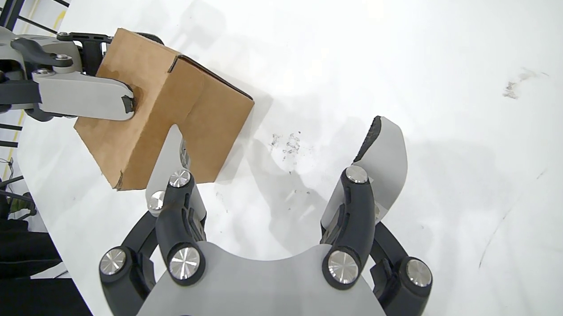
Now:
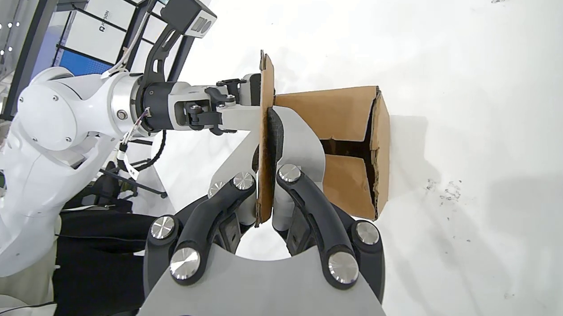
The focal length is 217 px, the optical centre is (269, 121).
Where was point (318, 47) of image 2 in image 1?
[183, 10]
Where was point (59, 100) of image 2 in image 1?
out of view
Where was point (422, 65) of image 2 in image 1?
[271, 20]
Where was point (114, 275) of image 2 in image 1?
[4, 302]
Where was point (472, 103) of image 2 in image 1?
[310, 53]
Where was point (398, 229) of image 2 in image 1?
[247, 192]
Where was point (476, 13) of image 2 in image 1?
out of view
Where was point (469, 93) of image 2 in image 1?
[309, 43]
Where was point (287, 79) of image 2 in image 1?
hidden
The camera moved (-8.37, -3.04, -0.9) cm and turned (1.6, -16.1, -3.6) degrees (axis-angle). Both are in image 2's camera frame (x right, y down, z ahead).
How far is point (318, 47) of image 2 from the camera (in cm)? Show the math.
In image 1: (183, 10)
Lens distortion: small
Corrected for the turn = (183, 10) rotated by (-1.6, 16.1, 3.6) degrees = (255, 21)
Shift in x = 255 − 318 = -63 px
Pixels from centre = 255 − 269 = -14 px
Depth = (focal length × move right − pixels from centre × move ahead) ÷ shift = (217 × (-8.37) − (-14) × (-0.9)) ÷ (-63) = (-1816.29 − 12.6) ÷ (-63) = -1828.89 ÷ (-63) = 29.0 cm
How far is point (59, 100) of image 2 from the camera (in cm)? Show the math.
In image 1: out of view, so can't triangulate
Depth by eye ≈ 21.4 cm
